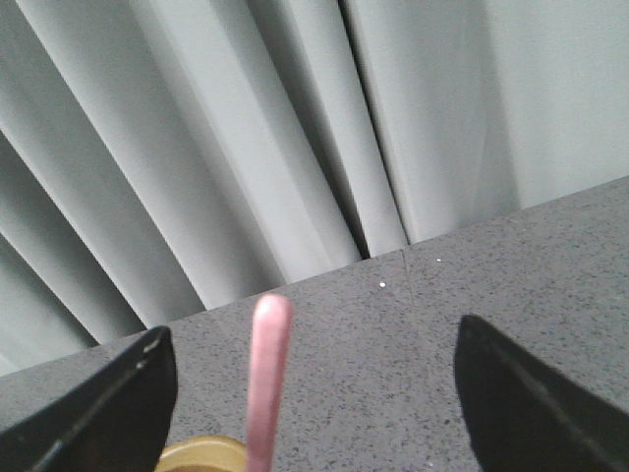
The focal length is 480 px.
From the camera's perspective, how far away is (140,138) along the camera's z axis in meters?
0.452

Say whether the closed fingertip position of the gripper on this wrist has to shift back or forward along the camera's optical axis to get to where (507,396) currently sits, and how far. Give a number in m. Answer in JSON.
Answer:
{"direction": "back", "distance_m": 0.029}

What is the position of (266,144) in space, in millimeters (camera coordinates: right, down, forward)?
(-47, -75, 442)

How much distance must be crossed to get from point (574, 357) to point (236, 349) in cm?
29.2

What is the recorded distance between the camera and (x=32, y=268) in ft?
1.735

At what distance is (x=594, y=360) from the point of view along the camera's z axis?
0.298m

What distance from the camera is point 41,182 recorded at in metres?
0.471

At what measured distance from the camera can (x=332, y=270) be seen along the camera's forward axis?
1.695 feet

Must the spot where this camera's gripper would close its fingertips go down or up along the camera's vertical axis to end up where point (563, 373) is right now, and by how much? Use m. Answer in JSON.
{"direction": "down", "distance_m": 0.059}

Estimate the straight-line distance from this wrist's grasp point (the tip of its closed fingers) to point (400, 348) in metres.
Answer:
0.273

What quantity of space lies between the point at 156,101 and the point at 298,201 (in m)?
0.160

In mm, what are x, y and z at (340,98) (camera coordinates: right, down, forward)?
(19, -109, 414)

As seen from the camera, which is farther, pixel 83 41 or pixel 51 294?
pixel 51 294

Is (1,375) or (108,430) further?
(1,375)

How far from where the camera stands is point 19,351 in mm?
588

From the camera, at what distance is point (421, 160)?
0.446m

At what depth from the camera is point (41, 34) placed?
0.383 metres

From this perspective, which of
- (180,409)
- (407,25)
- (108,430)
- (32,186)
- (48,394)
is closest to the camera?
(108,430)

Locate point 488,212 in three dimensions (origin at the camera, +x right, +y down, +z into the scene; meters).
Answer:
(0.176, -0.013, 0.496)

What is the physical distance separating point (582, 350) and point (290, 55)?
318 mm

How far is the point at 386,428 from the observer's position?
318 millimetres

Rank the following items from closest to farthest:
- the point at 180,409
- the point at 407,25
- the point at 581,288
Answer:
the point at 581,288 < the point at 407,25 < the point at 180,409

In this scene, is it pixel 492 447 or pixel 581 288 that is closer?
pixel 492 447

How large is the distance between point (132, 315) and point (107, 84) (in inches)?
11.41

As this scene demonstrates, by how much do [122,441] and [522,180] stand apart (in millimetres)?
481

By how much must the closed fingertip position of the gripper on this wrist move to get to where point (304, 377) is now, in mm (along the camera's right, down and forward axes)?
(-12, 92, 275)

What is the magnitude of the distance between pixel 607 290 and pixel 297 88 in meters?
0.298
